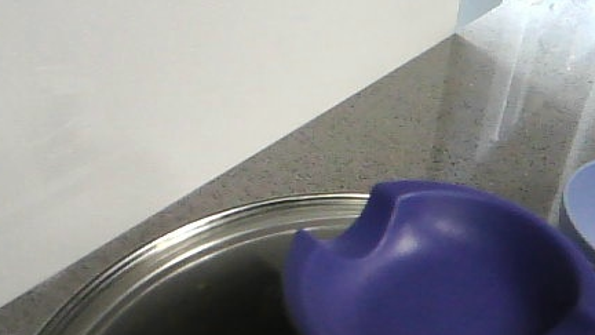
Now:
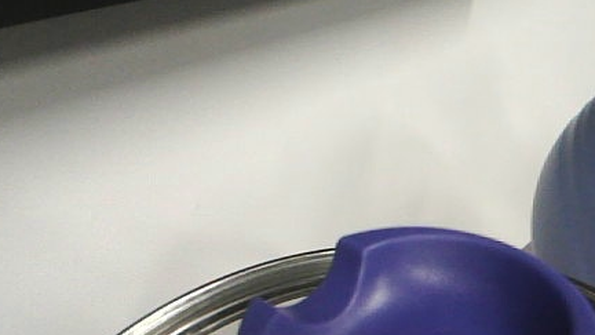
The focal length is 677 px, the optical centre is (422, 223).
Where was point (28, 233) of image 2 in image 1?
out of view
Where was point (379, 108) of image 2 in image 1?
out of view
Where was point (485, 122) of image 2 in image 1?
out of view
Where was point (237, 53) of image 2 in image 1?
out of view
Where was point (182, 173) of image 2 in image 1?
out of view
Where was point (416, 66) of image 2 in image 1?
out of view
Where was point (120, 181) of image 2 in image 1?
out of view
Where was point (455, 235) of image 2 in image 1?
moved
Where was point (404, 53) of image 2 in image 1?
out of view
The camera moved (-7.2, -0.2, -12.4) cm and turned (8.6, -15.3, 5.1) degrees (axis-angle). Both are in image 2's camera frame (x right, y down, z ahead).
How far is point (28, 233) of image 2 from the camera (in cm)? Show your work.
In image 1: out of view, so can't triangulate
Depth by eye ≈ 27.9 cm
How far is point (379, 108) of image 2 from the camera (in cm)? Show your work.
In image 1: out of view, so can't triangulate
Depth by eye ≈ 43.4 cm
